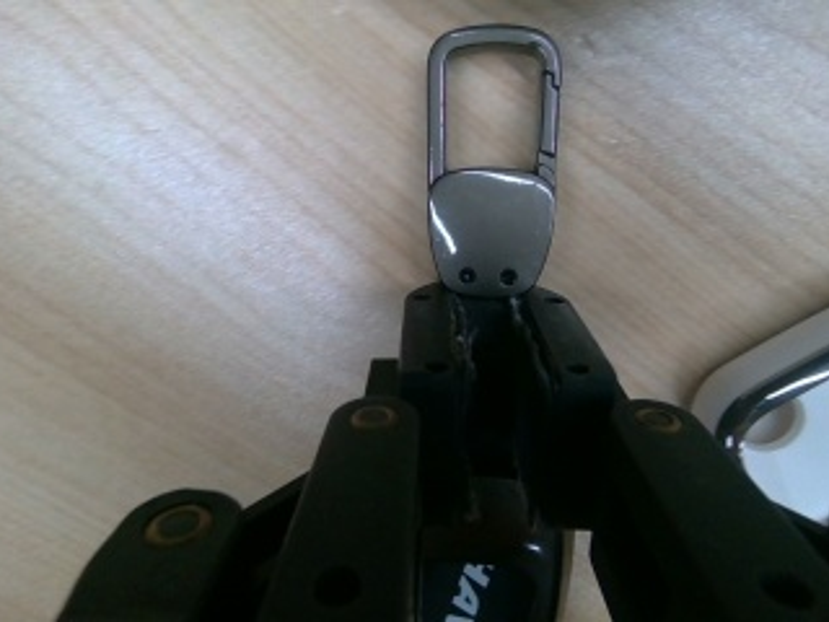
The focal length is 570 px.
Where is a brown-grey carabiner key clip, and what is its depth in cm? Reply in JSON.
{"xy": [493, 203], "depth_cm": 8.1}
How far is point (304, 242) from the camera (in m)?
0.103
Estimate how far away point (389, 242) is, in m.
0.103
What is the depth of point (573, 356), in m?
0.075
